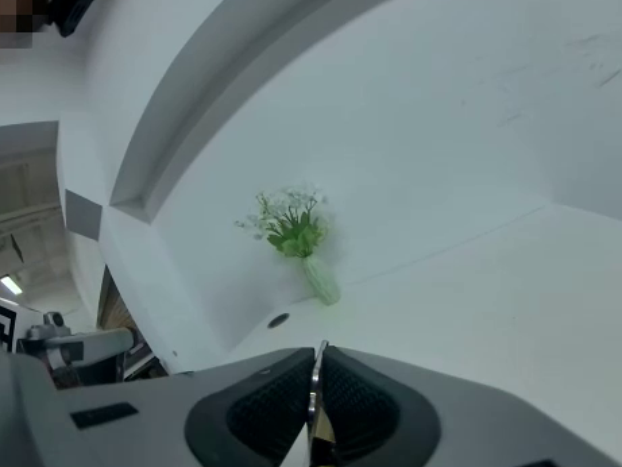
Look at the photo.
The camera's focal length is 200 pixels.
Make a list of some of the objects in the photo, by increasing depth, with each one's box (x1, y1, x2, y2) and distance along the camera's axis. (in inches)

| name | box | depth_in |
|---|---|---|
| green potted plant | [235, 188, 340, 305] | 15.3 |
| green vase | [301, 255, 340, 305] | 17.7 |

